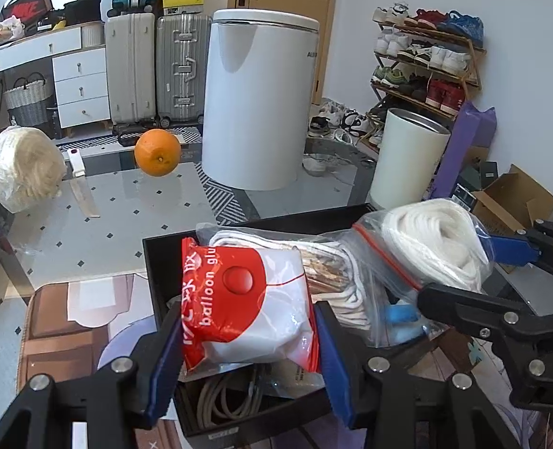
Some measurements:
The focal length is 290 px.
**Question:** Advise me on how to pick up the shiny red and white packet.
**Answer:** Grip it gently by its sides so that the wrapping doesn't tear or get crushed.

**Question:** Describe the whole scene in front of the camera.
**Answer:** A black gripper is at a dark open box that holds plastic bags of pale cord and a shiny red and white packet. An orange ball-shaped object and white cylindrical containers are beyond the box. In the background there are grey suitcases, white drawers and a rack of shoes.

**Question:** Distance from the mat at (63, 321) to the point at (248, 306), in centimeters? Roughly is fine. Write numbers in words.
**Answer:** eighteen centimetres

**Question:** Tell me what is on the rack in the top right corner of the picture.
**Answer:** The rack holds several pairs of shoes.

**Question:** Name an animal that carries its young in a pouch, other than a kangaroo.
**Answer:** A wombat.

